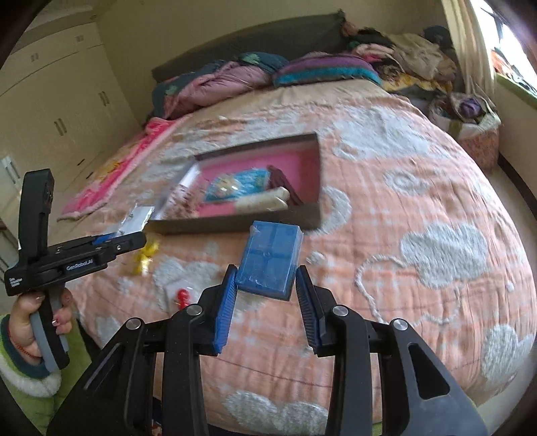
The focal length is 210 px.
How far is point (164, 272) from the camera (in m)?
0.28
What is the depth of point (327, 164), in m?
0.35
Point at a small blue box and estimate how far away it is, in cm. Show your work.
Position in the image: (267, 270)
Edge pixels: (261, 294), (277, 223)
Span in pixels = √((277 − 261)² + (294 − 223)²) = 73 px
Actual span ≈ 4.2 cm
Distance = focal length × actual span ÷ span in pixels = 210 × 4.2 ÷ 73 = 12.1 cm
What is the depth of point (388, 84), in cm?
104.1
